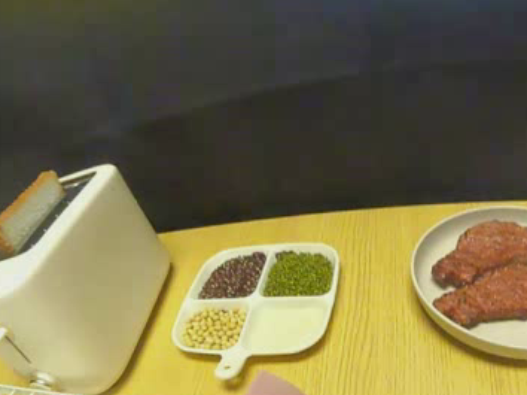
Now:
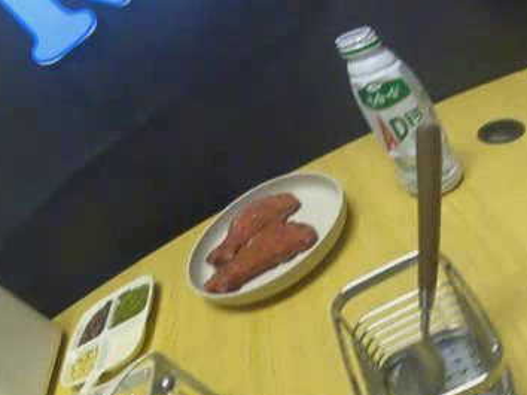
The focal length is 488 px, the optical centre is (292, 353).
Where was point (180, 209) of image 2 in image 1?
[383, 181]
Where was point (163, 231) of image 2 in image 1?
[351, 196]
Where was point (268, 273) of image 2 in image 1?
[517, 325]
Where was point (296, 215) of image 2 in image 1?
out of view
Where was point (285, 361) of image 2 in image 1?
out of view
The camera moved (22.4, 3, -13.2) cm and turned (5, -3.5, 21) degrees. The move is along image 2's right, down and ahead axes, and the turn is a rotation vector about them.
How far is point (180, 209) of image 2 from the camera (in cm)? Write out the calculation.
Match in image 1: (383, 181)
Lens distortion: too large to triangulate
Depth ≈ 69.1 cm
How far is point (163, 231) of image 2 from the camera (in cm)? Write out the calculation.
Match in image 1: (351, 196)
Lens distortion: too large to triangulate
Depth ≈ 71.7 cm
